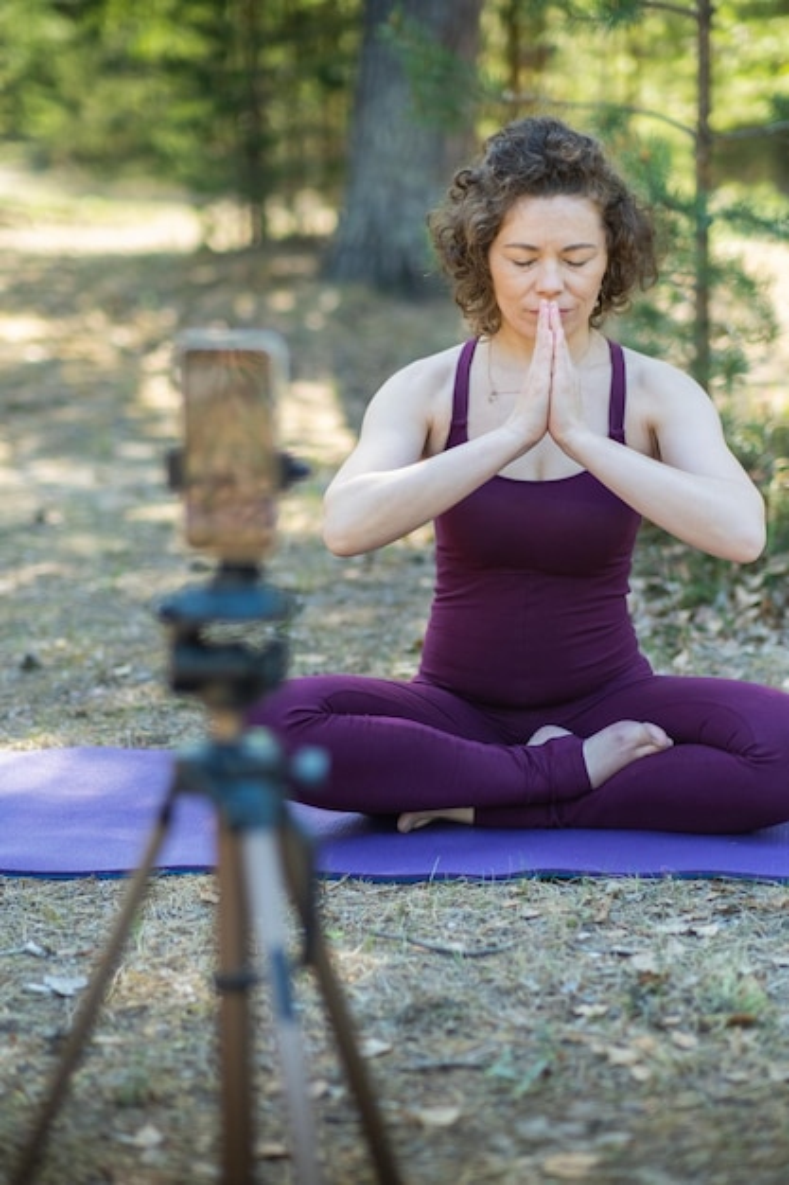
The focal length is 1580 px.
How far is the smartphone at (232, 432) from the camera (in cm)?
182.8
